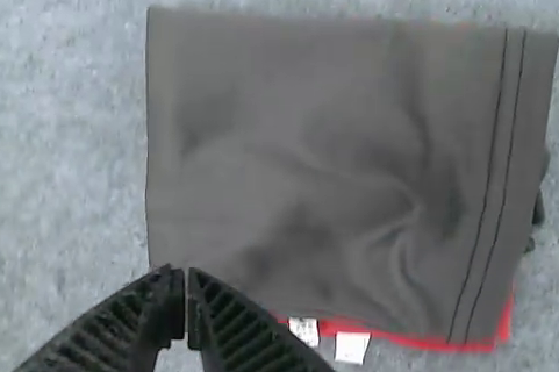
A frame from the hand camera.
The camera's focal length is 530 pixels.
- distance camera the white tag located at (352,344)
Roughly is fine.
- The camera is 26 cm from the white tag located at (352,344).
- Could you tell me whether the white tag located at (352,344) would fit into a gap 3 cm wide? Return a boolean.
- True
